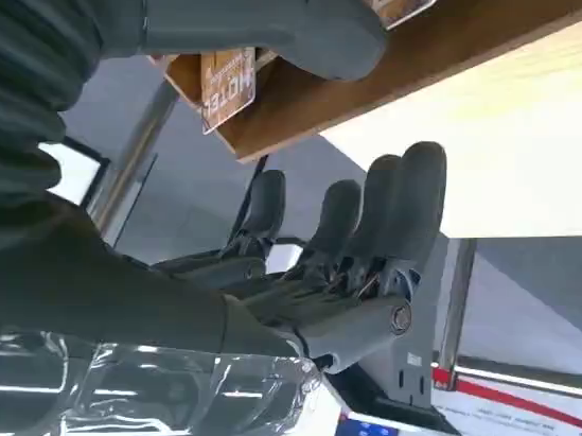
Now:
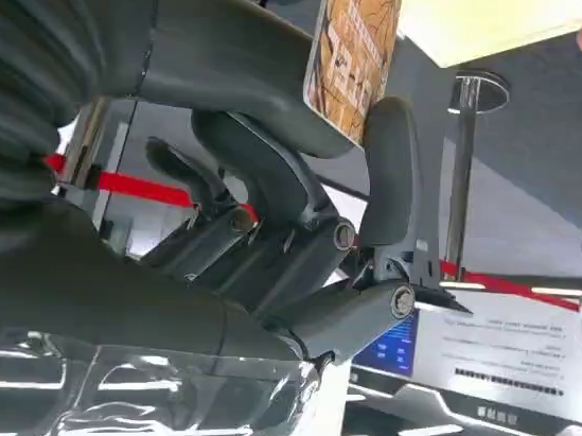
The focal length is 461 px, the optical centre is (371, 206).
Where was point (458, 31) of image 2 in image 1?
[468, 218]
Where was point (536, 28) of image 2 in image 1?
[543, 229]
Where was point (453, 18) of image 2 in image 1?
[464, 209]
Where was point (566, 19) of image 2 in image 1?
[572, 229]
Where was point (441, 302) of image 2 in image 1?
[430, 424]
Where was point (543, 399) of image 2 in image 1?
out of view
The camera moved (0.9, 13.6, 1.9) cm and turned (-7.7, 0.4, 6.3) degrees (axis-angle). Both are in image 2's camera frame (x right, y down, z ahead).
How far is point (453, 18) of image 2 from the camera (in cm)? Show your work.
Same point in image 1: (464, 209)
Lens distortion: small
Corrected for the turn = (464, 209) rotated by (7.7, -0.4, -6.3) degrees = (458, 137)
Disparity in y = 137 - 18 = 119 px
Pixels from centre = 137 - 206 = -69 px
Depth = (focal length * move down - pixels from centre * move ahead) / disparity = (461 * 13.6 - (-69) * 1.9) / 119 = (6269.6 - (-131.1)) / 119 = 6400.7 / 119 = 53.8 cm
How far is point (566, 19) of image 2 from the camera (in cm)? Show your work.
Same point in image 1: (572, 229)
Lens distortion: small
Corrected for the turn = (572, 229) rotated by (7.7, -0.4, -6.3) degrees = (567, 145)
Disparity in y = 145 - 19 = 126 px
Pixels from centre = 145 - 206 = -61 px
Depth = (focal length * move down - pixels from centre * move ahead) / disparity = (461 * 13.6 - (-61) * 1.9) / 126 = (6269.6 - (-115.9)) / 126 = 6385.5 / 126 = 50.7 cm
